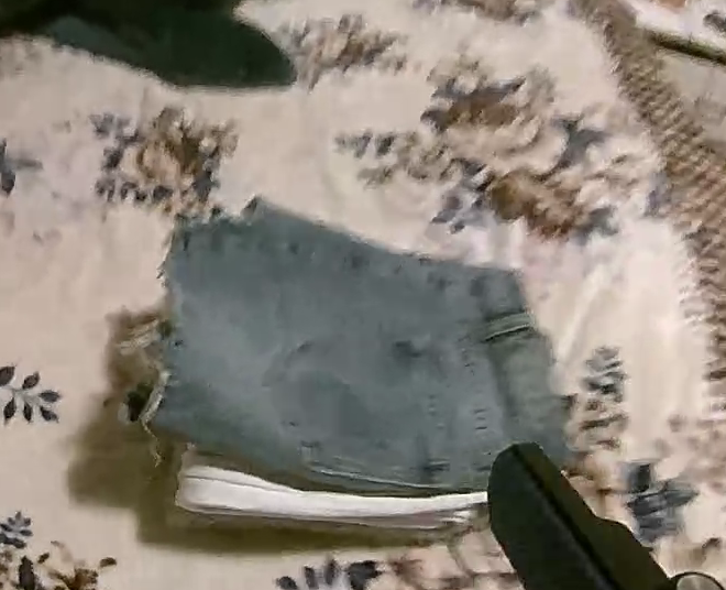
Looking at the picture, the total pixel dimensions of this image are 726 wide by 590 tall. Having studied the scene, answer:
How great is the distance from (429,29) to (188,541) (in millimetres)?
945

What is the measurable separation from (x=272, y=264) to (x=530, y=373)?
0.746 ft

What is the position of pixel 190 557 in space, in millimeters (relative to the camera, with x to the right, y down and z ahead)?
(-132, 218, 512)

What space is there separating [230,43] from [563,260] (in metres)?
0.557

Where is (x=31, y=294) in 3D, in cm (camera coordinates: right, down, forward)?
(-34.0, 0.3, 63.6)

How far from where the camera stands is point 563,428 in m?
0.515

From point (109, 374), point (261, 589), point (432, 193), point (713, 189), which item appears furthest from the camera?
point (713, 189)

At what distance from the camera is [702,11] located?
60.11 inches

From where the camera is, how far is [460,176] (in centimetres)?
88.1

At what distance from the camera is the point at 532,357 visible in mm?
548

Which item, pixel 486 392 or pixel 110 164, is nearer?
pixel 486 392

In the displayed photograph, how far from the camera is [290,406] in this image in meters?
0.464

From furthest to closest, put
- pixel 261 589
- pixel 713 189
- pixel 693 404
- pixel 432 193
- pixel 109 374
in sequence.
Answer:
pixel 713 189, pixel 432 193, pixel 693 404, pixel 109 374, pixel 261 589

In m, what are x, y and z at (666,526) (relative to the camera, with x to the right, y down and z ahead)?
(0.311, 0.228, 0.598)

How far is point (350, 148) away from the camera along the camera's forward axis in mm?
880

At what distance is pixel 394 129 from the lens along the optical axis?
3.021ft

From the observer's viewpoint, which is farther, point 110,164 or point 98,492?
point 110,164

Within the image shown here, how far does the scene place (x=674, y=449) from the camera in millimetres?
654

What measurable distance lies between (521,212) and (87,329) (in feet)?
1.791

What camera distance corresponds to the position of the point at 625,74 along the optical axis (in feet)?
3.780

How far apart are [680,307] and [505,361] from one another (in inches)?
14.91

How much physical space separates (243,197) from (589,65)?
73.6cm

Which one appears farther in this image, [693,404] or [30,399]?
[693,404]
